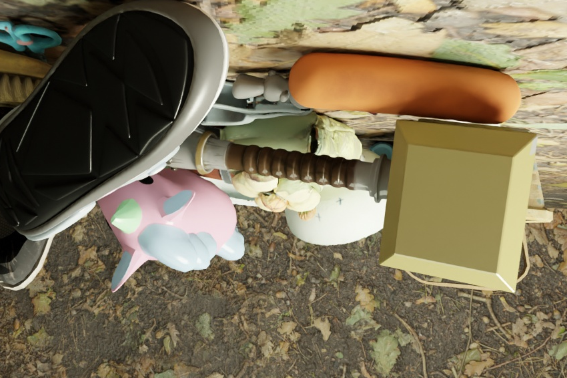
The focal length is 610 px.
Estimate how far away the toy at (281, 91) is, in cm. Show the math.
Opposite edges: (232, 92), (339, 109)
True size ≈ 8.6 cm
Size in pixels = √((339 − 232)² + (109 − 92)²) = 108 px
Depth = focal length × true size / size in pixels = 610 × 8.6 / 108 = 48.6 cm
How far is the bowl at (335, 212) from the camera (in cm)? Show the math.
Opposite edges: (284, 211), (383, 224)
True size ≈ 12.7 cm
Size in pixels = √((383 − 284)² + (224 − 211)²) = 100 px
Depth = focal length × true size / size in pixels = 610 × 12.7 / 100 = 77.5 cm
